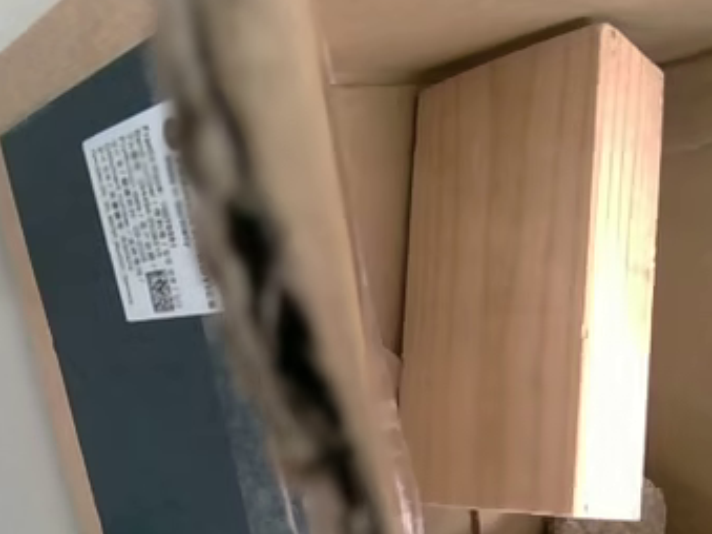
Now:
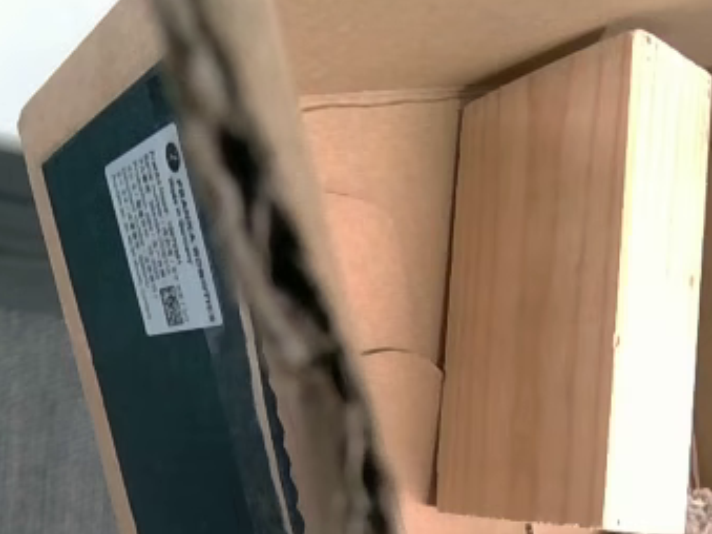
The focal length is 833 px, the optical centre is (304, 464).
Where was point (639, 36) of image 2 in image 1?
[605, 31]
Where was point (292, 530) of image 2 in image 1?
[296, 526]
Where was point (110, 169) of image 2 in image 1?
[89, 143]
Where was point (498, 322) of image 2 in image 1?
[455, 310]
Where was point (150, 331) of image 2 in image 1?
[131, 316]
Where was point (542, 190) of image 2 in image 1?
[502, 180]
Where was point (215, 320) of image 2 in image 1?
[216, 309]
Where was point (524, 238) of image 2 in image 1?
[482, 227]
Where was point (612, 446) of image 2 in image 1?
[571, 436]
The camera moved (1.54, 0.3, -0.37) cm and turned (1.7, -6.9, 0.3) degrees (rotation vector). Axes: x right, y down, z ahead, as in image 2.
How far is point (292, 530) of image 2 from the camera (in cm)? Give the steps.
Match in image 1: (296, 526)
Lens distortion: small
Corrected for the turn = (296, 526) rotated by (-1.7, 6.9, -0.3) degrees = (397, 551)
Parallax in x = 397 - 292 = 105 px
Pixels from centre = 397 - 304 = 93 px
Depth = (focal length × move right - pixels from centre × move ahead) / parallax = (833 × 1.54 - 93 × (-0.37)) / 105 = (1282.82 - (-34.41)) / 105 = 1317.23 / 105 = 12.5 cm
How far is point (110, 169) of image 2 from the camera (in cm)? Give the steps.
Match in image 1: (89, 143)
Lens distortion: small
Corrected for the turn = (89, 143) rotated by (-1.7, 6.9, -0.3) degrees = (193, 179)
Parallax in x = 193 - 110 = 83 px
Pixels from centre = 193 - 304 = -111 px
Depth = (focal length × move right - pixels from centre × move ahead) / parallax = (833 × 1.54 - (-111) × (-0.37)) / 83 = (1282.82 - 41.07) / 83 = 1241.75 / 83 = 15.0 cm
